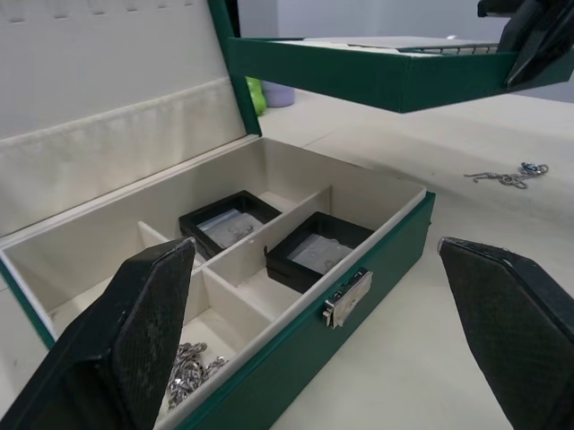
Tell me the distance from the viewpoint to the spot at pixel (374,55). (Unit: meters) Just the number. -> 0.180
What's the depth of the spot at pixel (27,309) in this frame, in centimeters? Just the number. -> 17.0
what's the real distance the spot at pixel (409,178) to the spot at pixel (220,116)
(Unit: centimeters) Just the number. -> 21.3
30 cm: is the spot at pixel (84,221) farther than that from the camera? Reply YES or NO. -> NO
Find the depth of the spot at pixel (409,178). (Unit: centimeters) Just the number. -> 38.7
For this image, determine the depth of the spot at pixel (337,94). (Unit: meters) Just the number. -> 0.213
